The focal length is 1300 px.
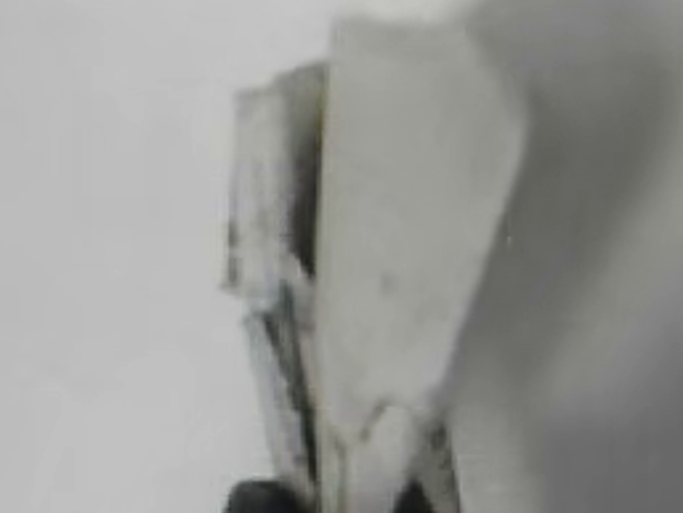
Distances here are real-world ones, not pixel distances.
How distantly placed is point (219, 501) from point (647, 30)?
83 mm

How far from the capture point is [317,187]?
0.384ft

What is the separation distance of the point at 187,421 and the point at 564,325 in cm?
5.1

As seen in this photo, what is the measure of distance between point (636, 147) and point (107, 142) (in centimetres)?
6.1

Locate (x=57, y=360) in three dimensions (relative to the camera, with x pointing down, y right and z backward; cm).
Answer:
(1.4, -3.7, -17.0)

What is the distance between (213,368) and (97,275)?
0.02 meters

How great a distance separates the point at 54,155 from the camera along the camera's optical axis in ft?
0.52

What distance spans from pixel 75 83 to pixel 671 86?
6.7 cm

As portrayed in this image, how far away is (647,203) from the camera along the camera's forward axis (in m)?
0.14

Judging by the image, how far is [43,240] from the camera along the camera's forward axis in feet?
0.53

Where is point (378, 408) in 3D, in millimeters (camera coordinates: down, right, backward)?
(13, 3, -113)

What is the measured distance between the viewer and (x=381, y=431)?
0.371 feet

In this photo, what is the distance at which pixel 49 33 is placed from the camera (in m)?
0.15

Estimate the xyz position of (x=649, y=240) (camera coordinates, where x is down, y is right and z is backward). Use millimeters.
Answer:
(-2, 34, -143)

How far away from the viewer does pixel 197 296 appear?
0.16 m

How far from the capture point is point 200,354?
0.539 feet

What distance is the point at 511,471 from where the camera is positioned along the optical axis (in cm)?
16.0
